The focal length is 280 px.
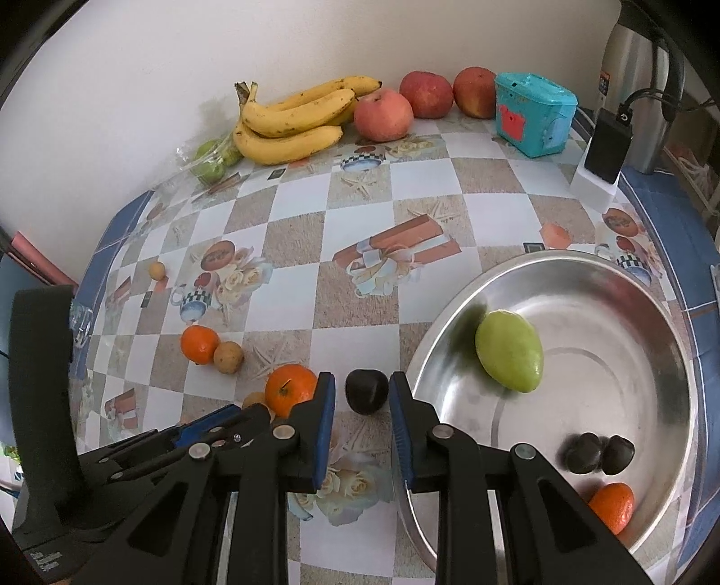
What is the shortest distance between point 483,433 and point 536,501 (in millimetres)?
107

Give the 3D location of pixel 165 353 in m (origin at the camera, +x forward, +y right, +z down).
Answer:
(0.239, -0.205, 0.046)

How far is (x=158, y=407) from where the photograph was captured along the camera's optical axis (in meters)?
0.213

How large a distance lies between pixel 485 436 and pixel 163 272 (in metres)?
0.379

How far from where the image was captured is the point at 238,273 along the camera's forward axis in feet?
0.832

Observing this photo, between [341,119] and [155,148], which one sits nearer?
[341,119]

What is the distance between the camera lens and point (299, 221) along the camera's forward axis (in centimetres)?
25.9

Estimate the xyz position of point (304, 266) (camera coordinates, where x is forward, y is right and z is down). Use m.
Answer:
(0.234, -0.047, -0.038)

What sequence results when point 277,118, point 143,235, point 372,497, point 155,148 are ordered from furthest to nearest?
1. point 155,148
2. point 143,235
3. point 277,118
4. point 372,497

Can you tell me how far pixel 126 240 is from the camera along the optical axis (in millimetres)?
396

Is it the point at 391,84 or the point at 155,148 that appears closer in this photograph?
the point at 391,84

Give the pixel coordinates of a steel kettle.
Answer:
(639,86)

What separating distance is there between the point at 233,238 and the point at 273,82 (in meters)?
0.279

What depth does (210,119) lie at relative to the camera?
362 mm

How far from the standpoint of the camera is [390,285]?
0.674 feet

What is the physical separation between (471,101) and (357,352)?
33.7 centimetres

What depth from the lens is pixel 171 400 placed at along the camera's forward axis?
0.698 feet

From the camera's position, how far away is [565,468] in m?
0.118

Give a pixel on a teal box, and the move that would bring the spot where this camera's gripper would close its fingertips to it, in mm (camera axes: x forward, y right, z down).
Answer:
[533, 115], offset (52, 173, -230)
